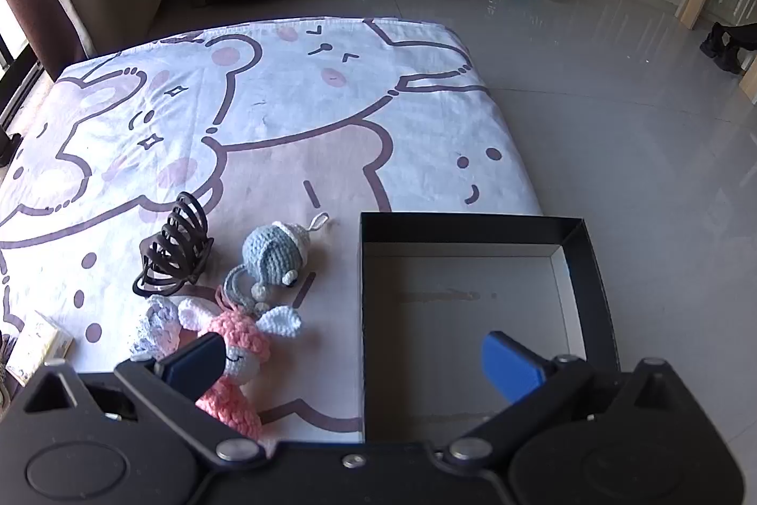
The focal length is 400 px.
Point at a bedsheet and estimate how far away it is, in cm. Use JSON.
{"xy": [279, 120], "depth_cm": 45.0}
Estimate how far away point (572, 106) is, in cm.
74.9
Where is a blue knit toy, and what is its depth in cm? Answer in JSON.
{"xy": [273, 250], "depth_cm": 31.1}
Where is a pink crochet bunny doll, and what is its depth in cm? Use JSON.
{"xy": [246, 342], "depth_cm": 27.4}
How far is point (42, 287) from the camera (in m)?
0.338
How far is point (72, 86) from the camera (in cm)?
51.7
